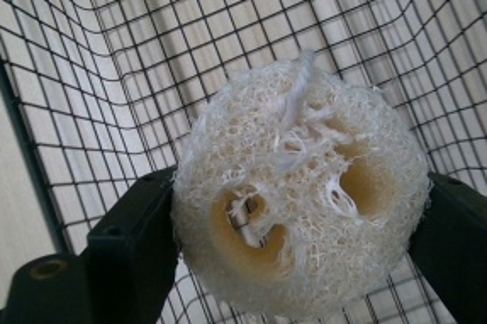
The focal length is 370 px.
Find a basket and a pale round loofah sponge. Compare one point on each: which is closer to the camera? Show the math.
Basket: pixel (117, 38), depth ~ 18.9 cm
Pale round loofah sponge: pixel (302, 182), depth ~ 7.1 cm
Compare the depths: 7.1 < 18.9
Answer: pale round loofah sponge
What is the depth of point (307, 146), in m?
0.071
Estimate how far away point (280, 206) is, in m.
0.072
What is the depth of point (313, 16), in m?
0.180
